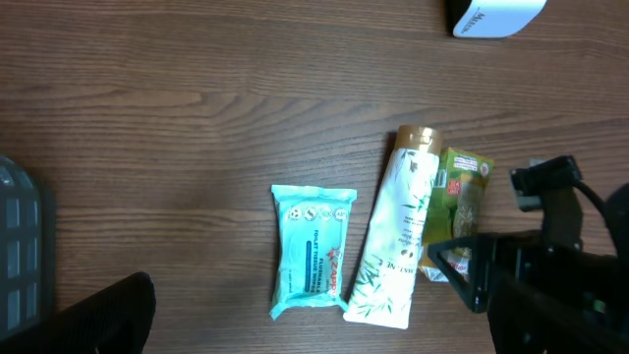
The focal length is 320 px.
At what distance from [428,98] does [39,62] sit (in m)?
0.41

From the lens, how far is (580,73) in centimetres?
41.0

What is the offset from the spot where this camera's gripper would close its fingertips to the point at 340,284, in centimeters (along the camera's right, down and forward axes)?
(2.4, 7.0, 21.5)

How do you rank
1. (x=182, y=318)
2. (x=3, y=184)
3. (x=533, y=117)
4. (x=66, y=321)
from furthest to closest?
(x=533, y=117) > (x=182, y=318) > (x=3, y=184) > (x=66, y=321)

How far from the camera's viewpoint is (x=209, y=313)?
0.32 meters

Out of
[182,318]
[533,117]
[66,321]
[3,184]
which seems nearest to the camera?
[66,321]

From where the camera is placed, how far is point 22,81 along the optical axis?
0.31 meters

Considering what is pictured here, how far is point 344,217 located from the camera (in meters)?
0.32

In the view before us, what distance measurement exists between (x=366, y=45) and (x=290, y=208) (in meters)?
0.21

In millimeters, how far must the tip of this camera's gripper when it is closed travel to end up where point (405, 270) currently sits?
244

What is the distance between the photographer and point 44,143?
31.1 centimetres

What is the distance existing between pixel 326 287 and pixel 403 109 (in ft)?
0.70

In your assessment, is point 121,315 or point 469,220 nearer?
point 121,315

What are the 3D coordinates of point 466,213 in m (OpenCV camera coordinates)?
(0.150, 0.036, 0.319)

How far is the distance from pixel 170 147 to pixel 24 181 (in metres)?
0.12

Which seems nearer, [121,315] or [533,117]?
[121,315]

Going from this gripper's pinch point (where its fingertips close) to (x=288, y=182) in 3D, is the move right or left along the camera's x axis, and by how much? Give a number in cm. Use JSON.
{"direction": "left", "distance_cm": 2.9}

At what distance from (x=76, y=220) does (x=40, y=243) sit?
0.142 feet

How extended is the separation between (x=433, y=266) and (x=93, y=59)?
1.341 feet

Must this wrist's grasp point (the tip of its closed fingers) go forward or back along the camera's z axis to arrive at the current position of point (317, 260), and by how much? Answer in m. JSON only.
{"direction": "forward", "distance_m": 0.221}

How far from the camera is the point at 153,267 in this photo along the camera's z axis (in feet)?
1.04

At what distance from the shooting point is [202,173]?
33.0cm

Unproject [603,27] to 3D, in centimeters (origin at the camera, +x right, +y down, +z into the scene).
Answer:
(38.3, -20.1, 42.2)

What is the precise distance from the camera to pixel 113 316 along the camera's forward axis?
75 millimetres

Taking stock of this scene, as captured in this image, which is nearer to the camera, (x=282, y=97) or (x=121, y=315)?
(x=121, y=315)

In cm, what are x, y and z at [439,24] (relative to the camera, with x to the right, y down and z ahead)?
(15.0, -18.8, 38.7)

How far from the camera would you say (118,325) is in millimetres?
77
